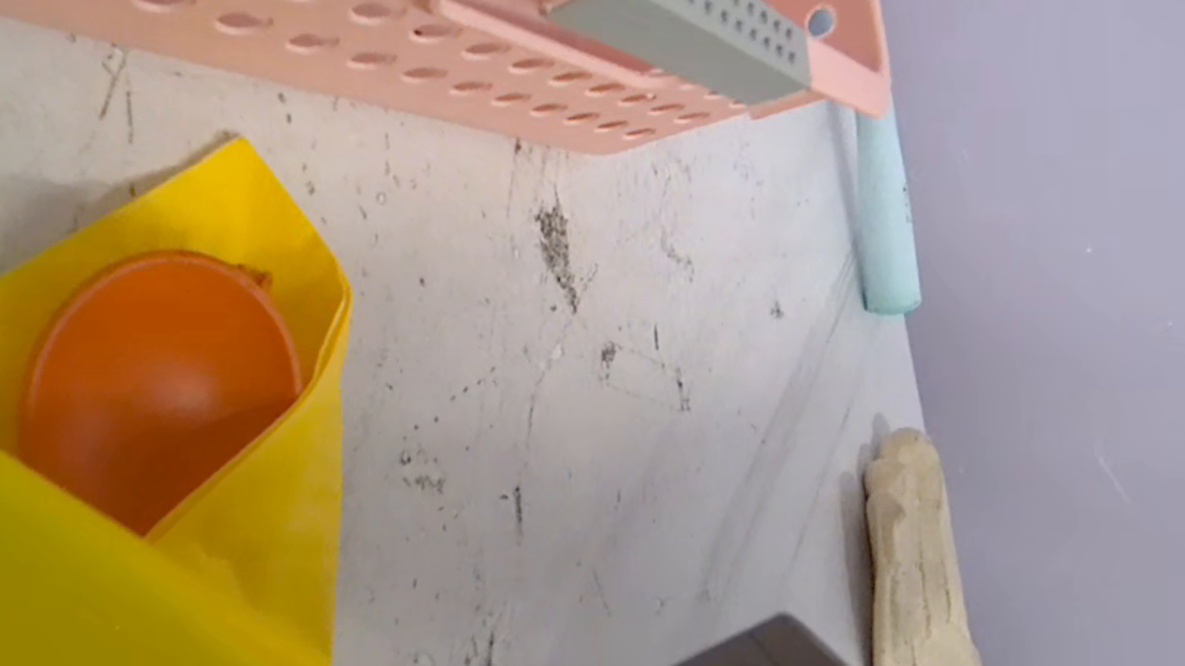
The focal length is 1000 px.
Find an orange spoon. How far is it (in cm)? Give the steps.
Location: (168, 366)
Edge pixels: (73, 297), (225, 462)
Size in pixels = √((225 − 73)² + (462 − 297)²) = 224 px
Physical size ≈ 3.1 cm
Distance from the camera = focal length × physical size / size in pixels = 1000 × 3.1 / 224 = 13.8 cm
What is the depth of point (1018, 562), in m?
0.600
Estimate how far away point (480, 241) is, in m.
0.241
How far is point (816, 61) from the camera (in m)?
0.202
